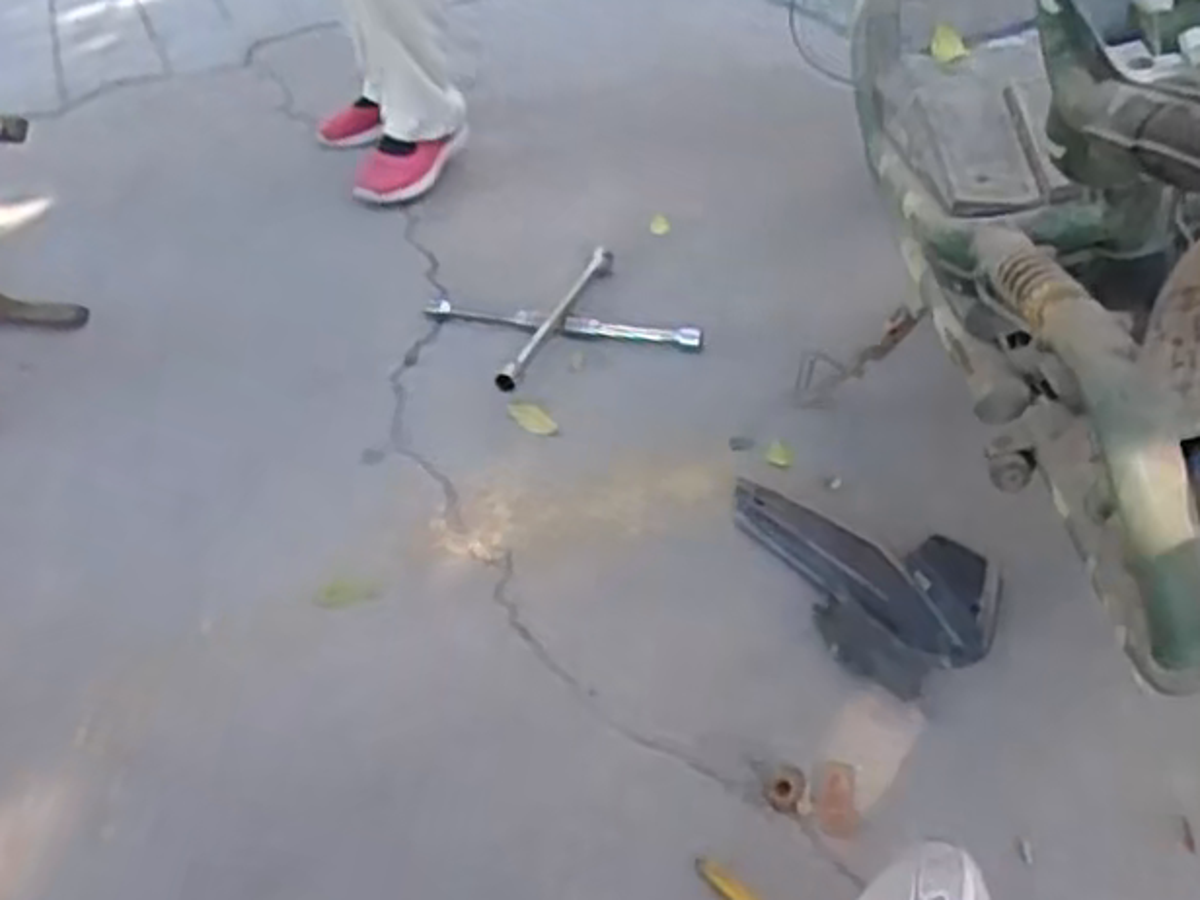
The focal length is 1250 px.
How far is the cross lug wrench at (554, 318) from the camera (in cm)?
148.5
